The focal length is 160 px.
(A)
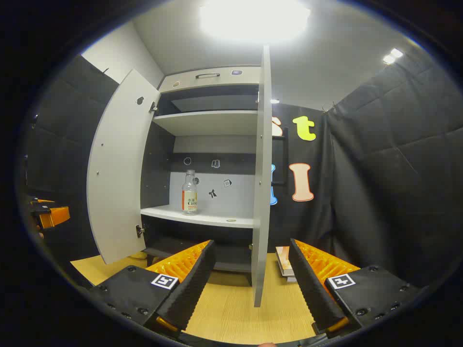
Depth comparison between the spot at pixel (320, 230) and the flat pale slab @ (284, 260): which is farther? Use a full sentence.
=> As for the spot at pixel (320, 230) and the flat pale slab @ (284, 260), the farther away is the spot at pixel (320, 230).
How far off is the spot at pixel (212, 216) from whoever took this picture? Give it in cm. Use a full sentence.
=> Along the camera's viewing axis, the spot at pixel (212, 216) is 59.1 cm out.
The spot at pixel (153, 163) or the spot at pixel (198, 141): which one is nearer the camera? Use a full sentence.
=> In the depth comparison of the spot at pixel (153, 163) and the spot at pixel (198, 141), the closer one is the spot at pixel (153, 163).
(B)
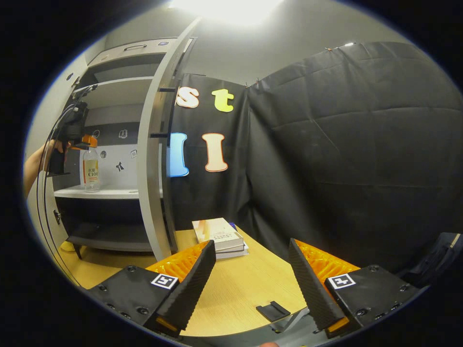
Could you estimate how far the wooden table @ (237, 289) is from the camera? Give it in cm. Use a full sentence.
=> The estimated depth of the wooden table @ (237, 289) from the camera is 35.9 cm.
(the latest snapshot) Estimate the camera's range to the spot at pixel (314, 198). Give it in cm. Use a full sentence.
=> The distance from the camera to the spot at pixel (314, 198) comes out to 76.1 cm.
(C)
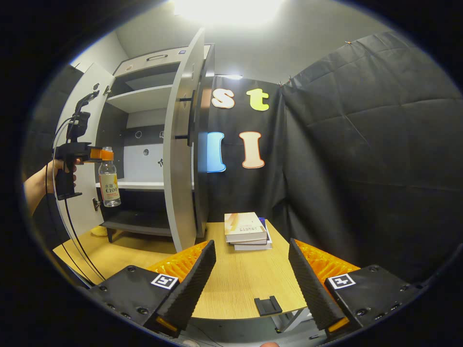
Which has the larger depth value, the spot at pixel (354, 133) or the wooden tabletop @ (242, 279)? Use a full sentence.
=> Of the spot at pixel (354, 133) and the wooden tabletop @ (242, 279), the more distant from the viewpoint is the spot at pixel (354, 133).
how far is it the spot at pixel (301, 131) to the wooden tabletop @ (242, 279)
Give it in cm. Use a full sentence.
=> The Euclidean distance from the spot at pixel (301, 131) to the wooden tabletop @ (242, 279) measures 107.2 cm.
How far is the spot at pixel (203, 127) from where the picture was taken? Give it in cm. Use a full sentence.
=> The depth of the spot at pixel (203, 127) is 64.6 cm.
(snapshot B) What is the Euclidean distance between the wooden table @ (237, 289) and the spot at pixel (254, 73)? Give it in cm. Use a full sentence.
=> As the crow flies, the wooden table @ (237, 289) to the spot at pixel (254, 73) is 190.7 cm.
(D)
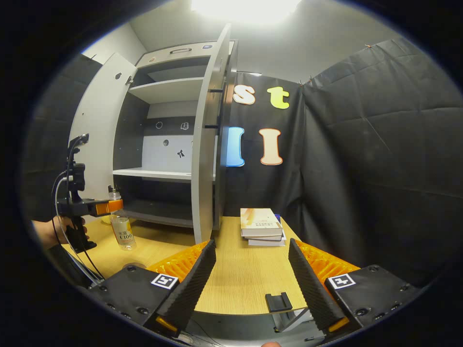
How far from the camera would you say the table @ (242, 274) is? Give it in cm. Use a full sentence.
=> The camera sees the table @ (242, 274) at a depth of 41.1 cm.
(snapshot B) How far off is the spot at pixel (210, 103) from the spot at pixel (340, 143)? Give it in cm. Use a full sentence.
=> Measured point to point, the spot at pixel (340, 143) and the spot at pixel (210, 103) are 99.1 cm apart.
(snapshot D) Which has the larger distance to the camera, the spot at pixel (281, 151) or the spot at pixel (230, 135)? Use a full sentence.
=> Of the spot at pixel (281, 151) and the spot at pixel (230, 135), the one with the larger depth is the spot at pixel (281, 151).
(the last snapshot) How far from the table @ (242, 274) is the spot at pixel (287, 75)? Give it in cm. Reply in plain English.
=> Straight-line distance, the spot at pixel (287, 75) to the table @ (242, 274): 179.6 cm.
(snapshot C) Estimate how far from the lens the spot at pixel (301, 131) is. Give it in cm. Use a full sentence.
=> Relative to the camera, the spot at pixel (301, 131) sits at a depth of 99.1 cm.
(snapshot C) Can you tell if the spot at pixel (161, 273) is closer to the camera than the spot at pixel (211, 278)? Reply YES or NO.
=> YES
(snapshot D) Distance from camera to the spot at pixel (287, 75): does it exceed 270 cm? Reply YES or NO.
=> NO
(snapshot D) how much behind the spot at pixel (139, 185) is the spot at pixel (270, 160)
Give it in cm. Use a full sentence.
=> The distance from the camera to the spot at pixel (270, 160) exceeds that to the spot at pixel (139, 185) by 25.6 cm.
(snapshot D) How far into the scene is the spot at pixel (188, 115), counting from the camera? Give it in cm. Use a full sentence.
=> The camera depth at the spot at pixel (188, 115) is 82.3 cm.
